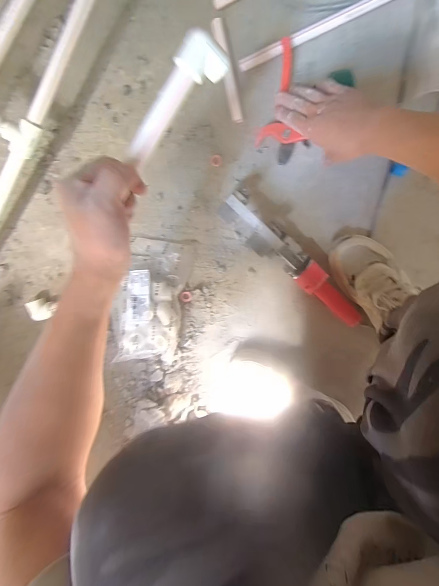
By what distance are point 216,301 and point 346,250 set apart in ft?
0.89

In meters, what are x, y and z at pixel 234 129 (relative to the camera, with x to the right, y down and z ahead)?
(0.030, -0.312, 0.513)

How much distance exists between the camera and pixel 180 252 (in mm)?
567

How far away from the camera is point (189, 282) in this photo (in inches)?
22.92

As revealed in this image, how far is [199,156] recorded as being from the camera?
1.748 ft

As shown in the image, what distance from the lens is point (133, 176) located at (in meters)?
0.28

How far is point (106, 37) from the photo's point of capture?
486mm

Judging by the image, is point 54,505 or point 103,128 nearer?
point 54,505

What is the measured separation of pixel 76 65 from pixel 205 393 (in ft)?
2.17

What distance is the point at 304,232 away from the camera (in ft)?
1.82

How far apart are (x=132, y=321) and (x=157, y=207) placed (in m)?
0.22

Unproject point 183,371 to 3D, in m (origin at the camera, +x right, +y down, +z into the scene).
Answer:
(-0.070, 0.162, 0.617)

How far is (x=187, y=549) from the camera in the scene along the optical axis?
18.6 cm

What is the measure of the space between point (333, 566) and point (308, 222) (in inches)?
19.20

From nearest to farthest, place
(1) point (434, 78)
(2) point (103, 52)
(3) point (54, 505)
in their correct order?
(3) point (54, 505), (1) point (434, 78), (2) point (103, 52)

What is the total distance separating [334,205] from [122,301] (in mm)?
452

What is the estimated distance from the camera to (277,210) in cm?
54.1

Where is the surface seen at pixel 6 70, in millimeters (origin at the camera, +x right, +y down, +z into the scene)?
(-338, -358, 461)

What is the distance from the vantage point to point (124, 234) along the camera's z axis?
278mm

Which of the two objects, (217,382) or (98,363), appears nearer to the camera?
(98,363)

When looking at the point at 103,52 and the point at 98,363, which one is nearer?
the point at 98,363

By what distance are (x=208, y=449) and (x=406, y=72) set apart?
0.68 m

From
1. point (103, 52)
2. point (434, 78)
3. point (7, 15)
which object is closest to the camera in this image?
point (7, 15)
